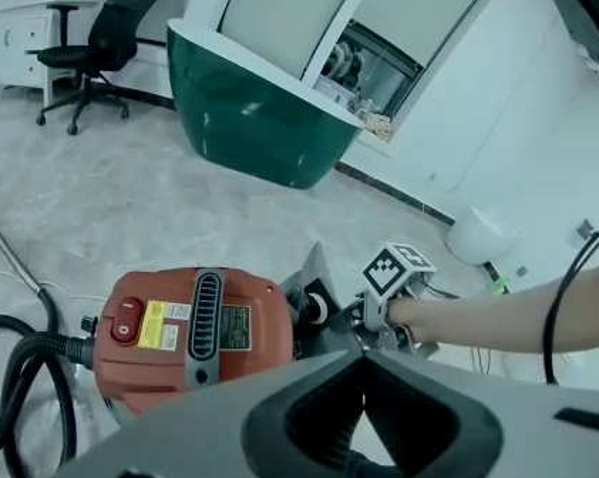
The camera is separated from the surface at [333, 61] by 1.443 m.
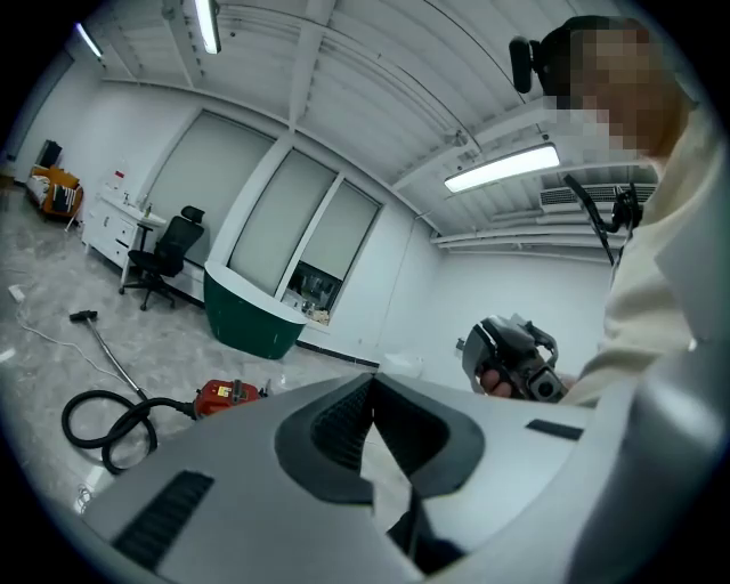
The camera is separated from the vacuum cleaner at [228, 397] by 0.554 m.
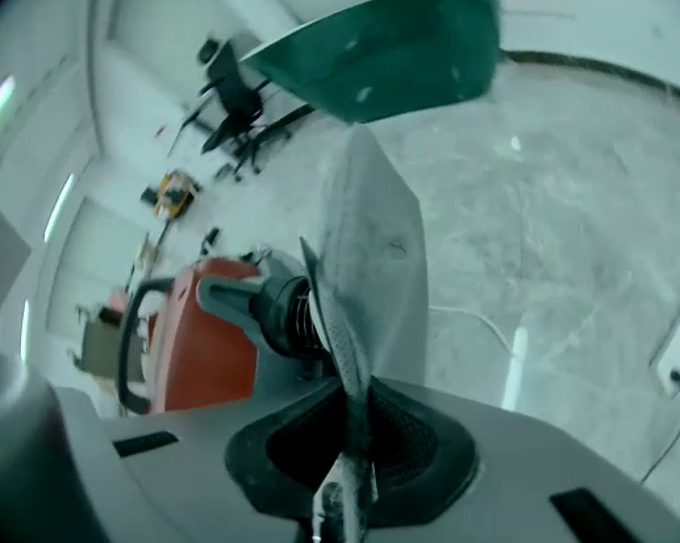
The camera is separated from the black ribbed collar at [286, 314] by 0.121 m.
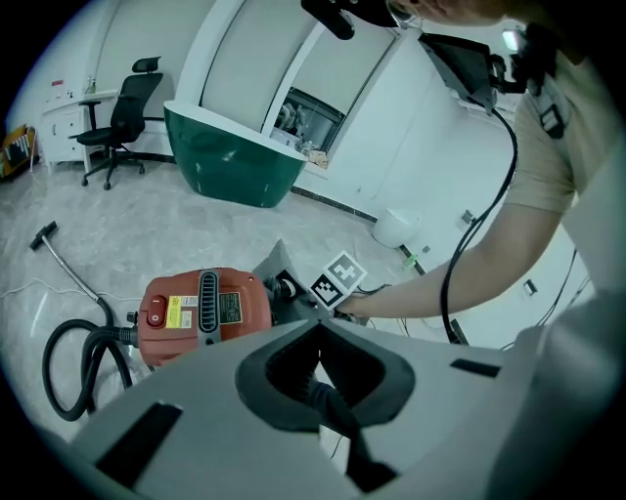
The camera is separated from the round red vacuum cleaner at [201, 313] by 0.184 m.
